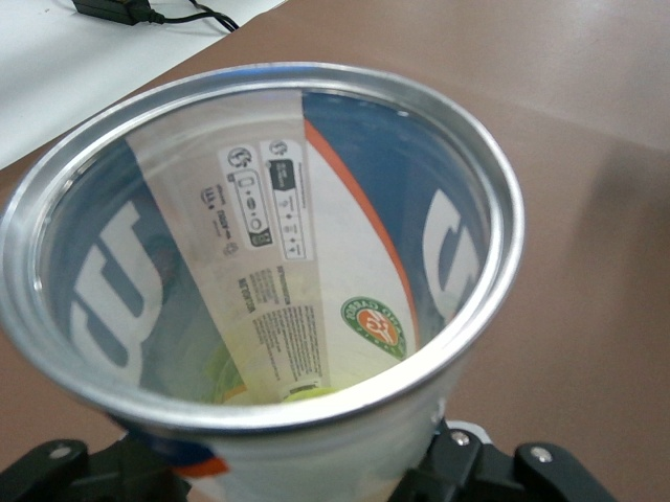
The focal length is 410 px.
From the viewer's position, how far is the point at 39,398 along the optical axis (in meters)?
0.24

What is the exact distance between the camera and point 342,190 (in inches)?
5.96

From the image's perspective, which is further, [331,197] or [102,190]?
[331,197]

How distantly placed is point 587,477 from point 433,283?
68 mm

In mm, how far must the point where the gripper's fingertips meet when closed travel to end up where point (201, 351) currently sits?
53

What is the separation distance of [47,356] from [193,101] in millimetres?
92

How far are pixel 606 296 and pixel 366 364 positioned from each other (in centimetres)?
18.9

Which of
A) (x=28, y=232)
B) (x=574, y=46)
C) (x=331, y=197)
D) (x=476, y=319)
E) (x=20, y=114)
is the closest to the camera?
(x=476, y=319)

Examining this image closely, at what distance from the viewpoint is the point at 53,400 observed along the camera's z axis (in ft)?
0.80

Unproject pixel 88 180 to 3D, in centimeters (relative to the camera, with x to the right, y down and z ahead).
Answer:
(-7.3, -2.2, 11.8)

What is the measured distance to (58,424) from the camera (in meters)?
0.23

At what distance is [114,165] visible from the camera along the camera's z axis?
124 mm

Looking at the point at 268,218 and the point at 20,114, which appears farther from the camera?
the point at 20,114

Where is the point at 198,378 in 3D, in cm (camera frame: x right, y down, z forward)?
(-5.9, 5.2, 17.0)

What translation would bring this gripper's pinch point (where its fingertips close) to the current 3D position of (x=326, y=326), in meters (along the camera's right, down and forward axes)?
(0.004, -0.028, 0.030)

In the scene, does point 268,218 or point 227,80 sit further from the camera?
point 268,218

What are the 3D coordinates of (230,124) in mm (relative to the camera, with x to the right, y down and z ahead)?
(-37, -45, 140)

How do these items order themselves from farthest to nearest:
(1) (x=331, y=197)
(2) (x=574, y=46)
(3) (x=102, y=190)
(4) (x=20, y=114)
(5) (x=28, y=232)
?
(2) (x=574, y=46), (4) (x=20, y=114), (1) (x=331, y=197), (3) (x=102, y=190), (5) (x=28, y=232)

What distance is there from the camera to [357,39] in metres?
0.50

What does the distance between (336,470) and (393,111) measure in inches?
4.00

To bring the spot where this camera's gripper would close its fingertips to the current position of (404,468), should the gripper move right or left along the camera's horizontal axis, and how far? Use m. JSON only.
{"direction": "right", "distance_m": 0.027}

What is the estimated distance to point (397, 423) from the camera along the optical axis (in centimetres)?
7.7

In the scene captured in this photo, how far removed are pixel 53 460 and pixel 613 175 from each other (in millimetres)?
415

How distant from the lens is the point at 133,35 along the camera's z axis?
1.734 feet

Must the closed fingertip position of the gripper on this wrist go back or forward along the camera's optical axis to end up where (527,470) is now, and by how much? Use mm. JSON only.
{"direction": "back", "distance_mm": 66}

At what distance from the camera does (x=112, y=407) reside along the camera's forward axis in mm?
65

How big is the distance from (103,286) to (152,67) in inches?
17.74
